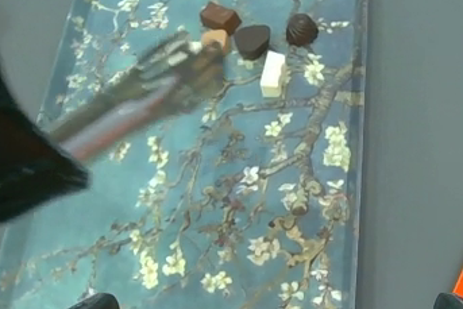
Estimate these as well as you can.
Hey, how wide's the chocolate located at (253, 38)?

My estimate is 3.1 centimeters.

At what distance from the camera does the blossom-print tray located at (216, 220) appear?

Depth: 43.5 centimeters.

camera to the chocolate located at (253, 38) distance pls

47.6 centimeters.

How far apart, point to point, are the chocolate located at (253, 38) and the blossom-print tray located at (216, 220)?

roughly 17.3 centimeters

